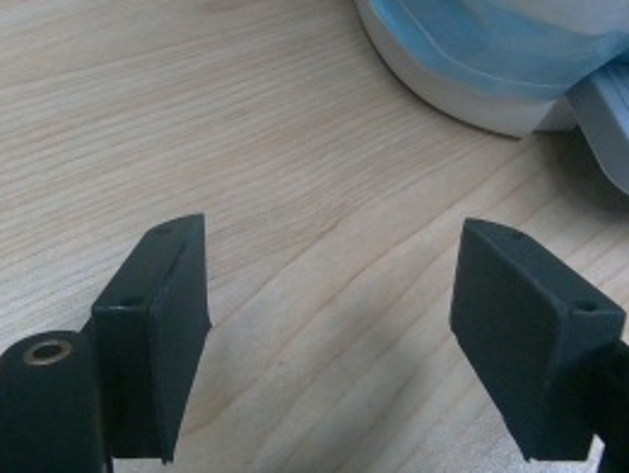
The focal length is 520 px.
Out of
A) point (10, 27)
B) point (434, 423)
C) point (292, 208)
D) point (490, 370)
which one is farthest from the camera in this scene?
point (10, 27)

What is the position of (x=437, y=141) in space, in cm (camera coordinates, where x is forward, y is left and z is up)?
(15.2, -3.5, 2.7)

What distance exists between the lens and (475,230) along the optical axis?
0.307 feet

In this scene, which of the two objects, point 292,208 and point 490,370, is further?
point 292,208

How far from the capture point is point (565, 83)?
12.4cm

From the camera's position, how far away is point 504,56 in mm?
120

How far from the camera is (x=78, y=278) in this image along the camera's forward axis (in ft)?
0.383

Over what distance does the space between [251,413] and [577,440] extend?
5.9 cm

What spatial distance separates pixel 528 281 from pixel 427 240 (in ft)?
0.183

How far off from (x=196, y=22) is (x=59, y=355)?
134mm

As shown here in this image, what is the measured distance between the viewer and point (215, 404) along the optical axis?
10.6cm

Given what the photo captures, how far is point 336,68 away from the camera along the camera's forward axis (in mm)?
163

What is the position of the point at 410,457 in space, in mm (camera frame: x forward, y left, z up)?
(105, -19, -44)

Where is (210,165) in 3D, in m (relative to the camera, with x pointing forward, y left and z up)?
(0.138, 0.028, 0.019)

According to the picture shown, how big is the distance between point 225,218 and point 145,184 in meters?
0.023

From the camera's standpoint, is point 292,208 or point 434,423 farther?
point 292,208

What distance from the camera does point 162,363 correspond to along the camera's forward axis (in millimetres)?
71

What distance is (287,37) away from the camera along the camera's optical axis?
0.554 feet

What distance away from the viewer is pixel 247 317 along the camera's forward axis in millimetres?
117

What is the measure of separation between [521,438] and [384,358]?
4.0cm

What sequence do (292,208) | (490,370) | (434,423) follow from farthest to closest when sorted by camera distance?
(292,208) > (434,423) > (490,370)

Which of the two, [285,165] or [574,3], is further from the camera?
[285,165]

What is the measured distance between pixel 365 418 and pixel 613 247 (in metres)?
0.081
